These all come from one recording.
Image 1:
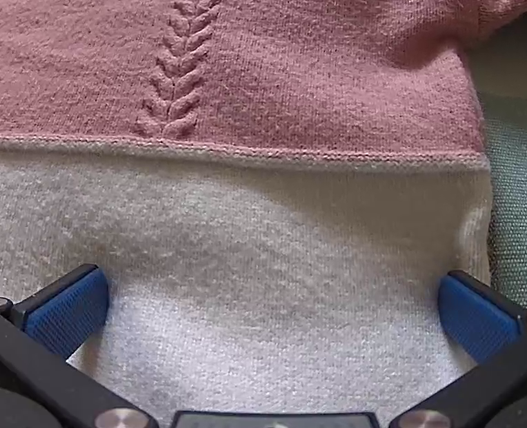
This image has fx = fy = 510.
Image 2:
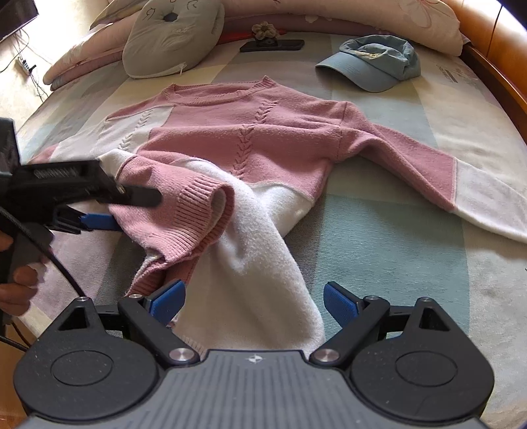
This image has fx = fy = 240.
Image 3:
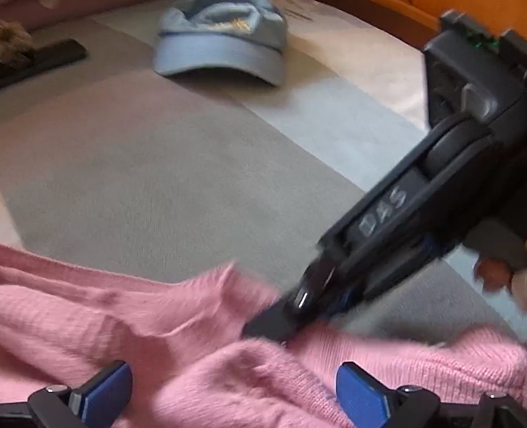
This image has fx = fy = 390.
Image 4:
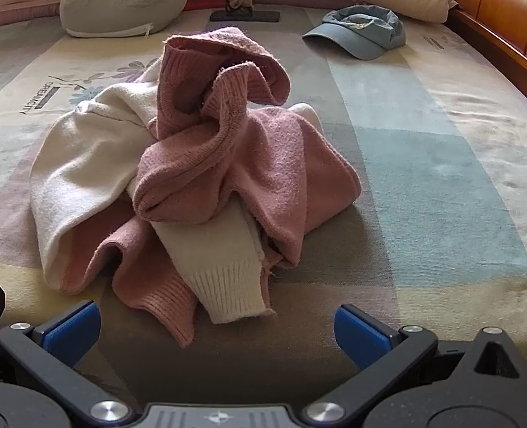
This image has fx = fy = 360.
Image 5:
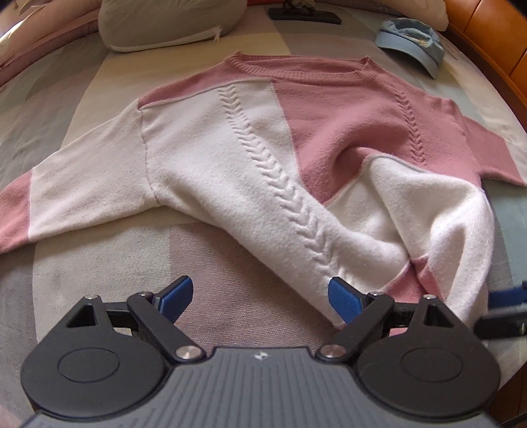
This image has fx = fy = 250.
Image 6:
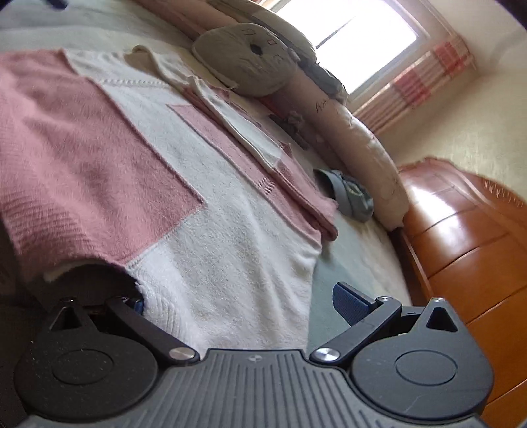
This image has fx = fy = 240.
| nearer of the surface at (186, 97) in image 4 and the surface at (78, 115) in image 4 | The surface at (186, 97) in image 4. |
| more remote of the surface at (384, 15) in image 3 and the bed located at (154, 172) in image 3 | The surface at (384, 15) in image 3. |
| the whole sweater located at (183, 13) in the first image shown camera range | 19 centimetres. |
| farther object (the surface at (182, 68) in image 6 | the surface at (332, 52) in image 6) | The surface at (332, 52) in image 6. |
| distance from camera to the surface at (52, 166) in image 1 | 16 centimetres. |
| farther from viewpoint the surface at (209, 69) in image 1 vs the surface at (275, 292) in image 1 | The surface at (209, 69) in image 1. |
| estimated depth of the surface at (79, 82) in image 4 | 52 centimetres. |
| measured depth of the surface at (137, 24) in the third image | 52 centimetres. |
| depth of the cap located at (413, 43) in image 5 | 33 centimetres. |
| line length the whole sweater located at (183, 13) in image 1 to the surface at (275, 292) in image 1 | 12 centimetres. |
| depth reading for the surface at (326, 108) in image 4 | 48 centimetres. |
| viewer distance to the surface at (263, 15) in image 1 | 19 centimetres. |
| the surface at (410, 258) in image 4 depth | 31 centimetres. |
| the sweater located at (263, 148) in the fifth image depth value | 22 centimetres. |
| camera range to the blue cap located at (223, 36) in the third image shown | 42 centimetres. |
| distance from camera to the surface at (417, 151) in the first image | 16 centimetres. |
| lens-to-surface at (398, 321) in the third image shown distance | 23 centimetres. |
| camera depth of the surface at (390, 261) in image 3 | 18 centimetres. |
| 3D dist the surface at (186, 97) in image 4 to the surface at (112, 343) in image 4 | 19 centimetres. |
